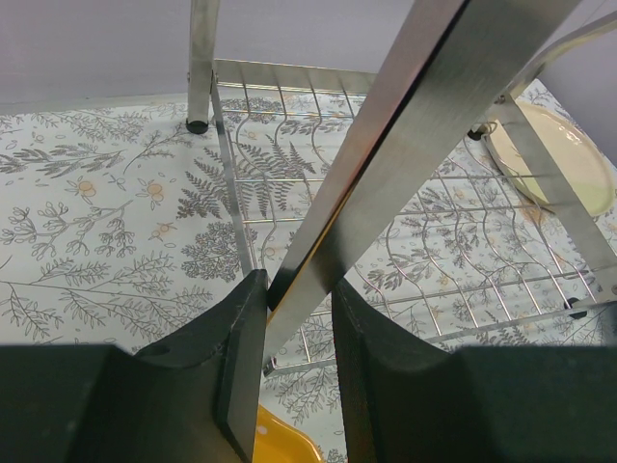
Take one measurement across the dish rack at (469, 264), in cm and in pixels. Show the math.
Physical span ≈ 36.8 cm
Edge pixels: (227, 188), (571, 188)
Span in pixels = 571 - 227 = 344 px
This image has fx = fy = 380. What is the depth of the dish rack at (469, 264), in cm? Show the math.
Distance from the camera = focal length × physical span / span in pixels = 380 × 36.8 / 344 = 40.7 cm
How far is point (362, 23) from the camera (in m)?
0.46
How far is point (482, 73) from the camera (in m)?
0.06
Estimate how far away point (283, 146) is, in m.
0.42
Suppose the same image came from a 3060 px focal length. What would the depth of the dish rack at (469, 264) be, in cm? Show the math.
Distance from the camera = focal length × physical span / span in pixels = 3060 × 36.8 / 344 = 327.3 cm
